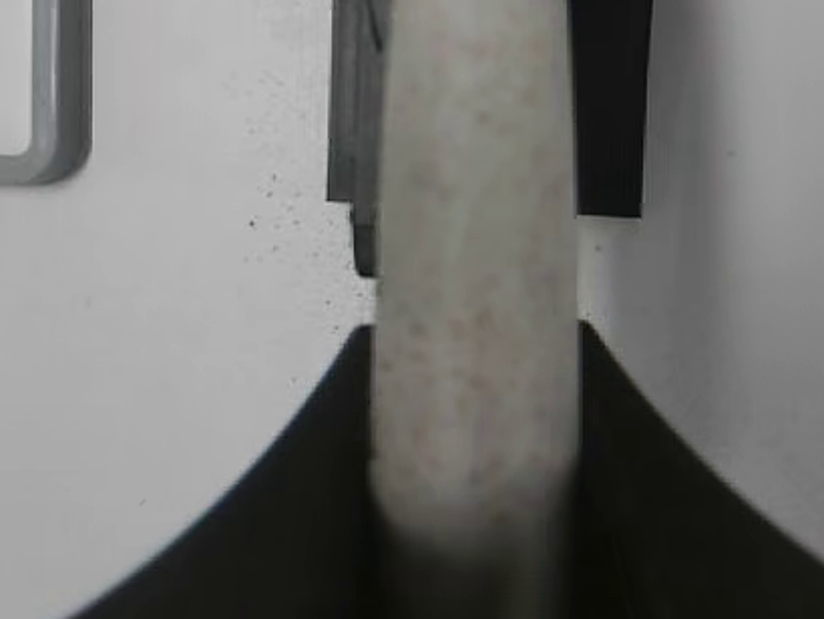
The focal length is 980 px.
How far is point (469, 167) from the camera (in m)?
0.085
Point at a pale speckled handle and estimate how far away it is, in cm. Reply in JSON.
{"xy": [477, 310], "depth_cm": 8.4}
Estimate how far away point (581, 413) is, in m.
0.093
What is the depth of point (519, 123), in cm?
8.7
